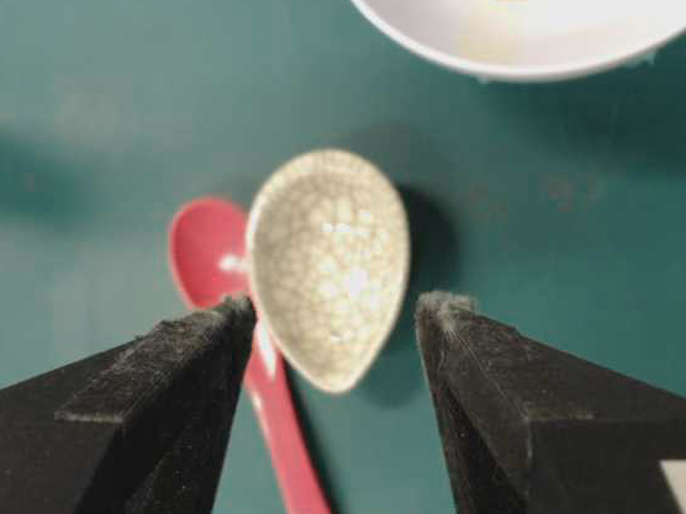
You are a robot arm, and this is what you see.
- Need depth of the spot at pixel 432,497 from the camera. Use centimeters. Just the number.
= 28.9
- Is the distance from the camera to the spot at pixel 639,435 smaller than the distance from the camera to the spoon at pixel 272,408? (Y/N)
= Y
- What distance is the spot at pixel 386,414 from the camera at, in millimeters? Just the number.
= 299
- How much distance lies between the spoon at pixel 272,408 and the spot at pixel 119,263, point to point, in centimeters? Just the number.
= 9.3
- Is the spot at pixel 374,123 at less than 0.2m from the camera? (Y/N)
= N
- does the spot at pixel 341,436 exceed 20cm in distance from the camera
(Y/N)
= Y
